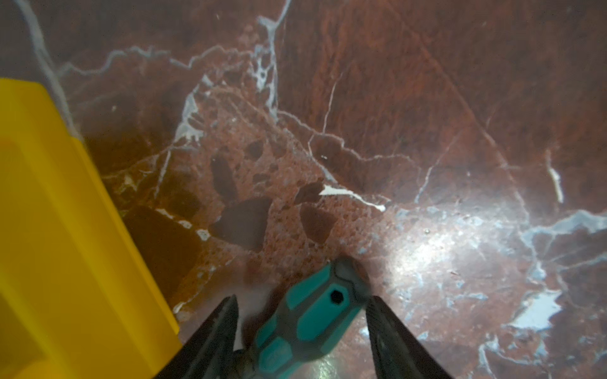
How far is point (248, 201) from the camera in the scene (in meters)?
0.094

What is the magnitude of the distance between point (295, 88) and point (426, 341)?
12.3 cm

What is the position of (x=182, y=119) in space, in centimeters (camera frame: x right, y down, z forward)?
(-5.0, -2.7, 8.9)

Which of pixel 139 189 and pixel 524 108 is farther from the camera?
pixel 139 189

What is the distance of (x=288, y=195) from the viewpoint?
0.301ft

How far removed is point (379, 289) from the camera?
9.8 cm

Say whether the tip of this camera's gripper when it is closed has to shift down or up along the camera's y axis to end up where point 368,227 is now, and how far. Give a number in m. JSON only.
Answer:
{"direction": "up", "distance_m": 0.035}

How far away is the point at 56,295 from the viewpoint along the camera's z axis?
2.52 inches

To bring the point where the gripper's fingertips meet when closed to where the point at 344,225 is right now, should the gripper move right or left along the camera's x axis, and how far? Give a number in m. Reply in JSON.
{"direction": "right", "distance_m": 0.018}

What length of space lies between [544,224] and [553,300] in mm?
34

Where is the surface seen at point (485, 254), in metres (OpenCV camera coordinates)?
(0.076, 0.026, 0.088)

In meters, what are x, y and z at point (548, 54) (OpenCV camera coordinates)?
(0.081, -0.041, 0.070)

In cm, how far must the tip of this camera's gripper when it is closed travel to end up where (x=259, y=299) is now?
2.4

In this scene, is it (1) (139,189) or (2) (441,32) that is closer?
(2) (441,32)

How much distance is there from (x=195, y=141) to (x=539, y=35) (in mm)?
128

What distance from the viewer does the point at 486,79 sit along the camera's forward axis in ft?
0.241

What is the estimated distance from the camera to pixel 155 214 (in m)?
0.101

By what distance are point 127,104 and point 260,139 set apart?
5.8 centimetres

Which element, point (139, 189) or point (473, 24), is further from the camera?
point (139, 189)

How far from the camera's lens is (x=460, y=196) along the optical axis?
84 mm

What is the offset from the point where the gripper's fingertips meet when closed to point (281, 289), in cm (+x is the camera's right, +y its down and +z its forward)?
(-1.0, -0.4, 0.8)

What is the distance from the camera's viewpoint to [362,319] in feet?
0.336

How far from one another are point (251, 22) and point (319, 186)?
2.47 inches

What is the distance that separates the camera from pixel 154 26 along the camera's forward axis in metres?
0.081
